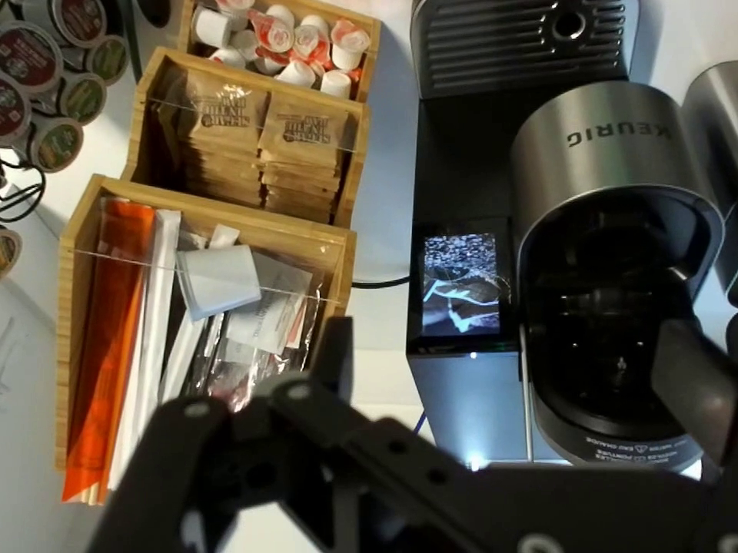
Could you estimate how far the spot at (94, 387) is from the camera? 38.1cm.
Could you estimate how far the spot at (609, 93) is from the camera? 33.5cm.
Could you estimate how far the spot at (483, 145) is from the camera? 50.3cm.
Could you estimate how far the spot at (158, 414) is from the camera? 10.9cm.
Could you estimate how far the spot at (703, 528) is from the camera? 7.1cm.
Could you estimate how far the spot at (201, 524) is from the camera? 9.1cm.
